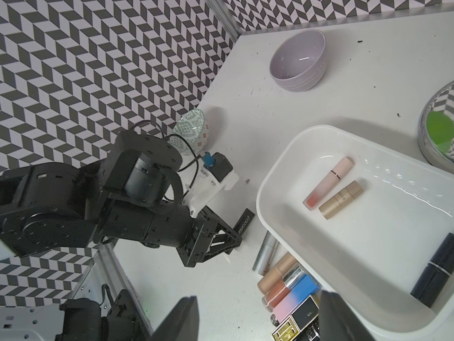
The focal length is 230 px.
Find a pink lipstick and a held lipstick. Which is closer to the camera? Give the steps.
Pink lipstick: pixel (328, 183), depth ≈ 34.8 cm
Held lipstick: pixel (245, 220), depth ≈ 40.9 cm
Depths: 34.8 < 40.9
Closer: pink lipstick
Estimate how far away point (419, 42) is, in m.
0.383
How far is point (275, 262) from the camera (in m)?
0.357
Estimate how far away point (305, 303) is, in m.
0.296
